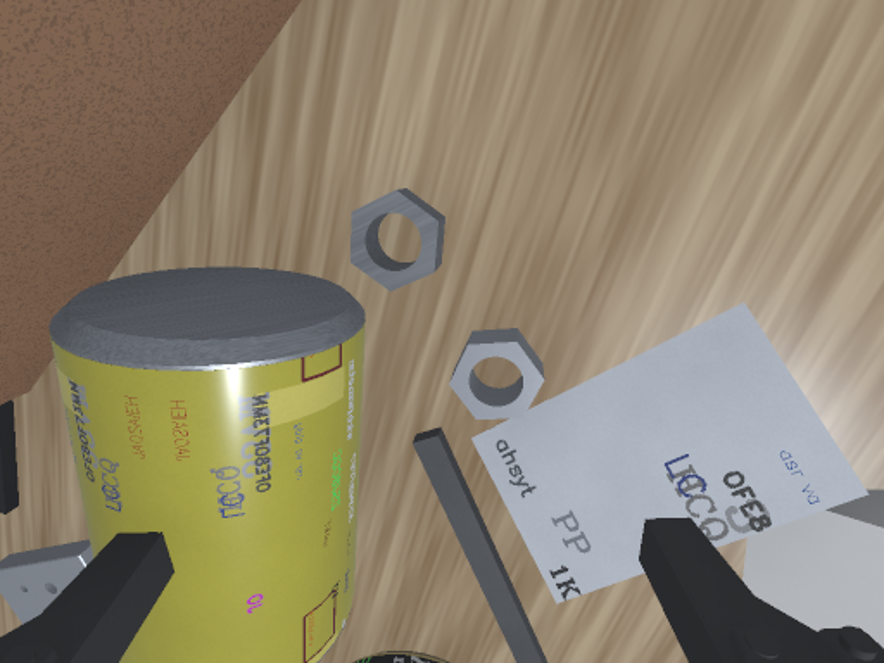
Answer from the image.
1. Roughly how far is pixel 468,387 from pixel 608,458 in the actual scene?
5 centimetres
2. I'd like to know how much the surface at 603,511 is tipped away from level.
21°
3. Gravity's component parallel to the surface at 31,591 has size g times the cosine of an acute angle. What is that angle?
88°
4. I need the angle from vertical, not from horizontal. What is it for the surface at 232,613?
60°
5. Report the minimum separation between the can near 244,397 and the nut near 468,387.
3 centimetres
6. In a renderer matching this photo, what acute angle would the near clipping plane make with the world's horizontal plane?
21°
